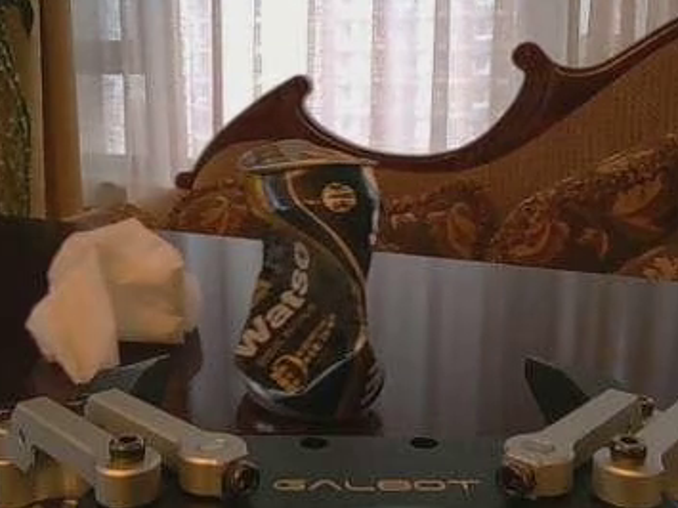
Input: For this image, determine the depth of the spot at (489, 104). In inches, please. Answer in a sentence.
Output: The spot at (489, 104) has a depth from the camera of 89.4 in.
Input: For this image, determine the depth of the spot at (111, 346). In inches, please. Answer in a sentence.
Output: The spot at (111, 346) has a depth from the camera of 12.6 in.
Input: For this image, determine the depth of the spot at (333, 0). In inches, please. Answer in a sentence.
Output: The spot at (333, 0) has a depth from the camera of 92.9 in.
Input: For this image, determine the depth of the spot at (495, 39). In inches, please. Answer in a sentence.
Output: The spot at (495, 39) has a depth from the camera of 87.7 in.
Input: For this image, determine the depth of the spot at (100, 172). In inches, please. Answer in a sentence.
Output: The spot at (100, 172) has a depth from the camera of 111.4 in.
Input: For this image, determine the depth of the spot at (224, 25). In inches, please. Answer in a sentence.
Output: The spot at (224, 25) has a depth from the camera of 98.5 in.
